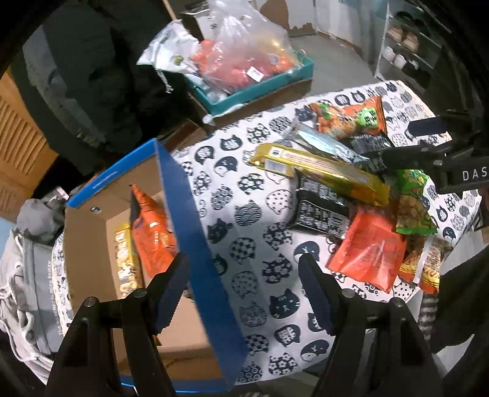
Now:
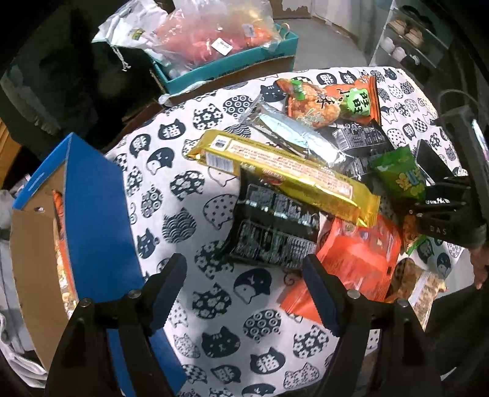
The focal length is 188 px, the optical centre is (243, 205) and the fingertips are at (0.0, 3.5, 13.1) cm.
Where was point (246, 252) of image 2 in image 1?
[306, 220]
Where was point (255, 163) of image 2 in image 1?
[303, 165]
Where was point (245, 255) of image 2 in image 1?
[305, 223]
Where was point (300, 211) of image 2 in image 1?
[336, 195]
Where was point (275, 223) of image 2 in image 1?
[321, 203]
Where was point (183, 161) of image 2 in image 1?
[245, 166]
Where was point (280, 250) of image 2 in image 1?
[327, 221]
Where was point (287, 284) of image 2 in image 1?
[331, 252]
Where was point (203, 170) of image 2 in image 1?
[261, 173]
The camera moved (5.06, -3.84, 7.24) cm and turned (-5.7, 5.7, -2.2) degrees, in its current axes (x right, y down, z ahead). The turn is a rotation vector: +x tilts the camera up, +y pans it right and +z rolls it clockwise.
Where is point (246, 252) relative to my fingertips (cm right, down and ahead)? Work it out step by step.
In image 1: (306, 220)
Lens distortion: small
Without the rotation = (306, 220) rotated by (5.7, -5.7, 2.2) degrees = (285, 203)
Shift in y = 203 - 252 = -49 px
Pixels from centre = 203 - 205 = -2 px
Depth = (focal length · move down - pixels from centre · move ahead) / shift = (188 · (-3.84) - (-2) · 7.24) / (-49) = (-721.92 - (-14.48)) / (-49) = -707.44 / (-49) = 14.4 cm
Right of the camera = (x - centre x) · depth / focal length = (246 - 243) · 14.4 / 188 = 0.2 cm
Down from the camera = (y - centre y) · depth / focal length = (252 - 205) · 14.4 / 188 = 3.6 cm
Offset = (right, down, depth) - fingertips = (0.2, 3.6, 14.4) - (0.0, 3.5, 13.1) = (0.2, 0.1, 1.3) cm
Is that point where the fingertips would close? maybe
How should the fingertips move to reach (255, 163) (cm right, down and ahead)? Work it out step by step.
In image 1: (303, 165)
Lens distortion: too large to triangulate
Estimated depth ≈ 18.2 cm
Right of the camera = (x - centre x) · depth / focal length = (255 - 243) · 18.2 / 188 = 1.2 cm
Down from the camera = (y - centre y) · depth / focal length = (163 - 205) · 18.2 / 188 = -4.1 cm
Offset = (right, down, depth) - fingertips = (1.2, -4.1, 18.2) - (0.0, 3.5, 13.1) = (1.2, -7.6, 5.1) cm
Is that point where the fingertips would close? no
